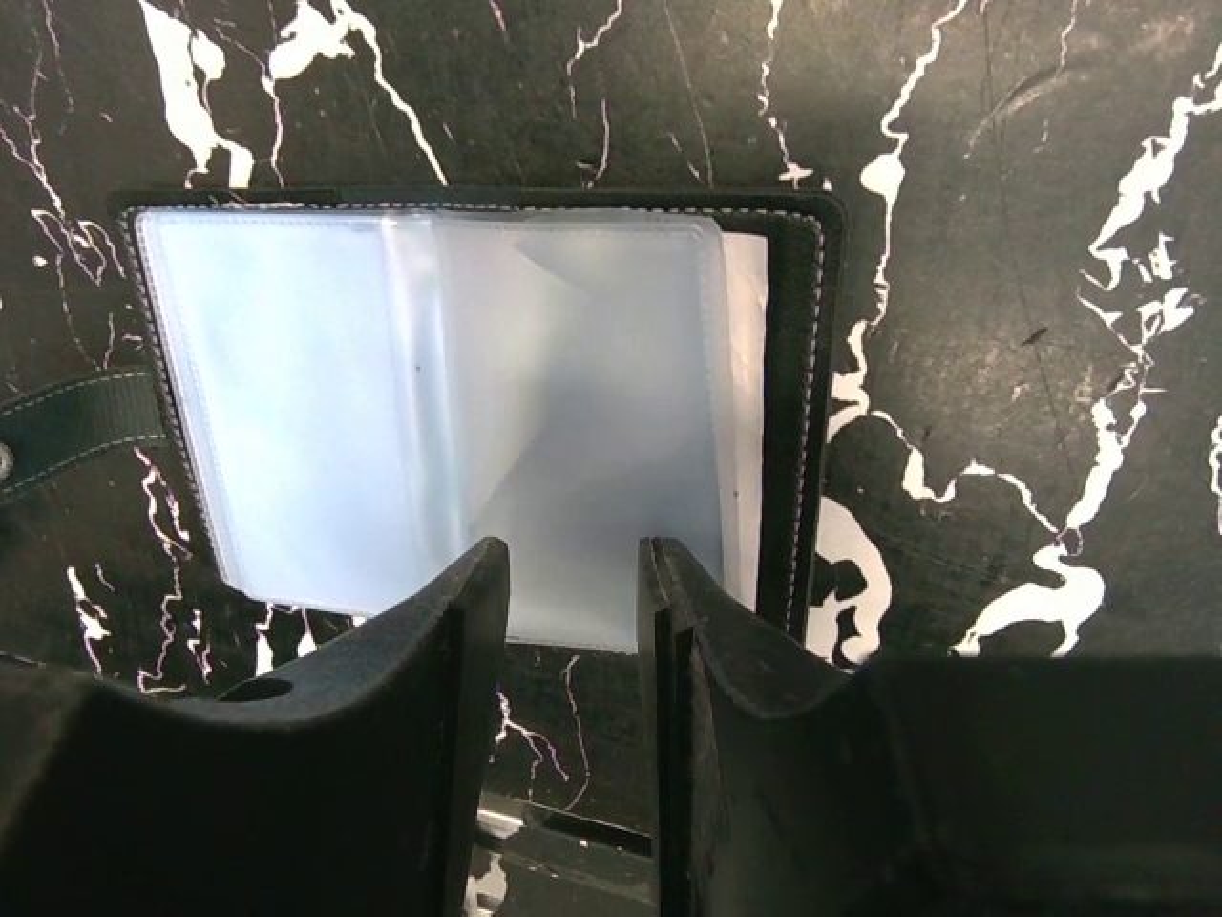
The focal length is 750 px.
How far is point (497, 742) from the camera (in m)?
0.210
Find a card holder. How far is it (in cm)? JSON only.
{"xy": [405, 377], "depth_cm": 15.7}
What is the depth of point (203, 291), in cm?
16.1
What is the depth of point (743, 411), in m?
0.144
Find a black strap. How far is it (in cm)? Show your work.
Pixel: (62, 425)
Opposite edges: (57, 384), (84, 459)
Size in pixels = sqrt((84 - 57)^2 + (459 - 384)^2) = 80 px
Actual size ≈ 1.9 cm
Depth = focal length * actual size / size in pixels = 750 * 1.9 / 80 = 17.8 cm
